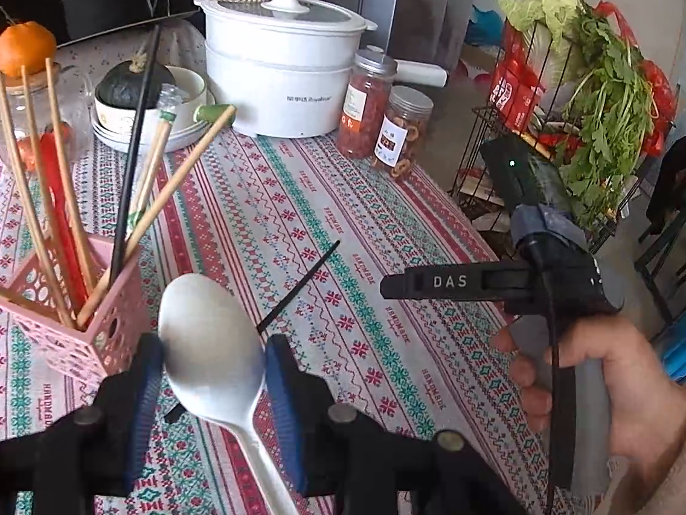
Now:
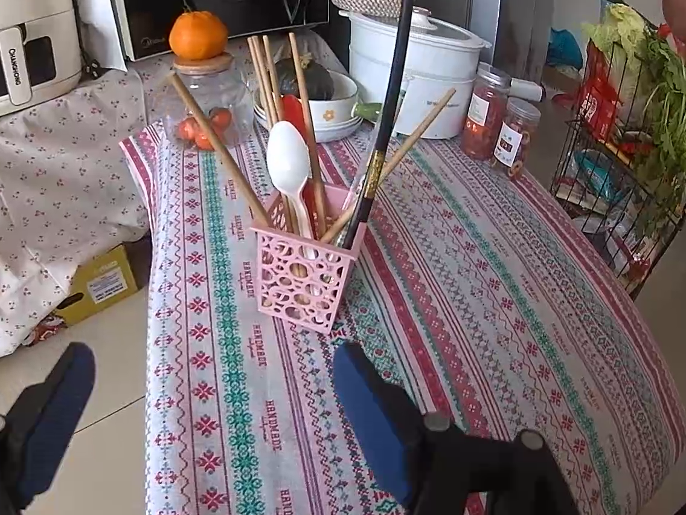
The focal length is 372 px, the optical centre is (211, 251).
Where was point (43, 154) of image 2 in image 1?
out of view
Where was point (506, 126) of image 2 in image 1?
[389, 121]
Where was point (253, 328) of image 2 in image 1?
[43, 388]
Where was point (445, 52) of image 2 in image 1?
[312, 39]
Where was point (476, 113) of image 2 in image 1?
[352, 107]
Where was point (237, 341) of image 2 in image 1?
[27, 401]
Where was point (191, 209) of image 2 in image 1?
[6, 248]
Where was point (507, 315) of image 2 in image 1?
[358, 365]
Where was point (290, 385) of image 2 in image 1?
hidden
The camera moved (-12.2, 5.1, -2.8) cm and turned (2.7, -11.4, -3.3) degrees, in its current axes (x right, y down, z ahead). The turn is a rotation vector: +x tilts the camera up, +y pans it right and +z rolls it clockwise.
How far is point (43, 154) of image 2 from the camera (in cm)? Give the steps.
Same point in image 1: out of view, so can't triangulate
Estimated depth ≈ 54.6 cm
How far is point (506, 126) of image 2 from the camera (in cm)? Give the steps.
Same point in image 1: (389, 121)
Lens distortion: too large to triangulate
Estimated depth ≈ 38.7 cm
